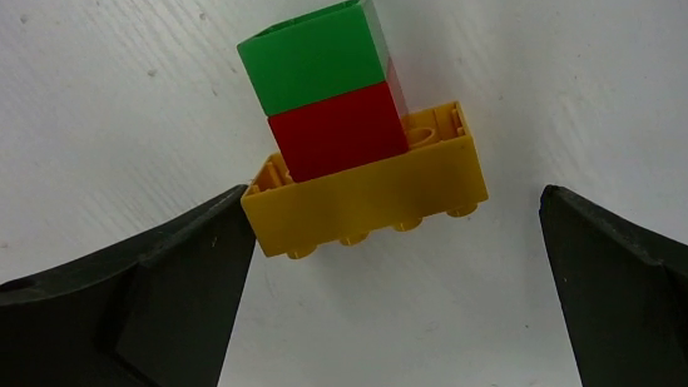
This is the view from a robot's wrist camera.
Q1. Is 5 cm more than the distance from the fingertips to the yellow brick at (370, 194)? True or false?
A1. true

